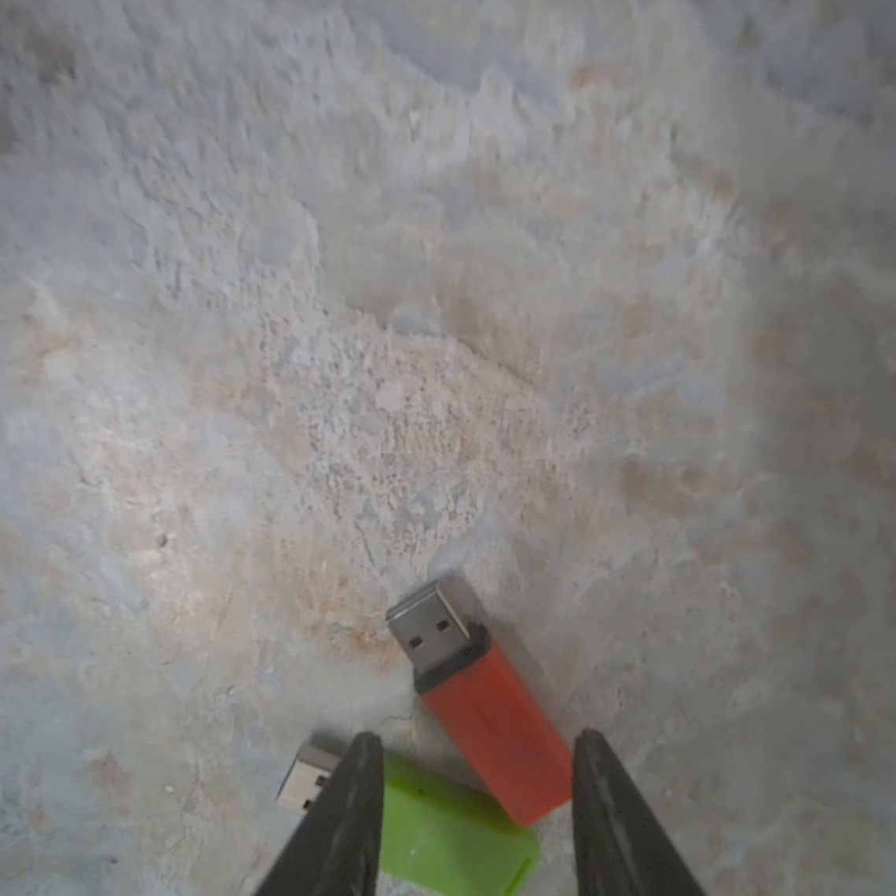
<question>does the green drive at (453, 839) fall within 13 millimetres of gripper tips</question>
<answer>no</answer>
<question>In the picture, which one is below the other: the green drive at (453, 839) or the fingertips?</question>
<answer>the green drive at (453, 839)</answer>
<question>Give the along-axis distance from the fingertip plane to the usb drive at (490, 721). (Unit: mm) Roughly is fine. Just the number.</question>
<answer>9</answer>
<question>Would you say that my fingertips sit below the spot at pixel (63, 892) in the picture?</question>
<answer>no</answer>
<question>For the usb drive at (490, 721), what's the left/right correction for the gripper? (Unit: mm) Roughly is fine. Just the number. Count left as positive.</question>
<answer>-2</answer>
